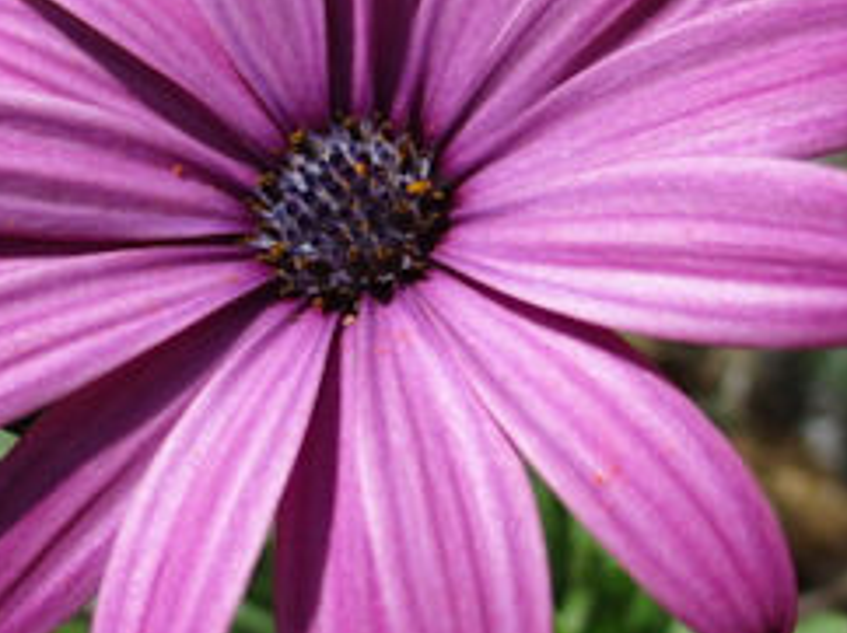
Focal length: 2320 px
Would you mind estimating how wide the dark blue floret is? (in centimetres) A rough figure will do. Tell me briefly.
The dark blue floret: about 1 cm.
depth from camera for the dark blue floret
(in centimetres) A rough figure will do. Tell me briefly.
Maybe 13 cm.
